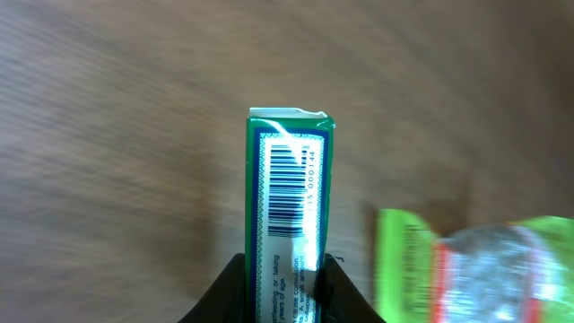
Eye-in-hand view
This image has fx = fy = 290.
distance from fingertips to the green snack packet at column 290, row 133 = 4.7 centimetres
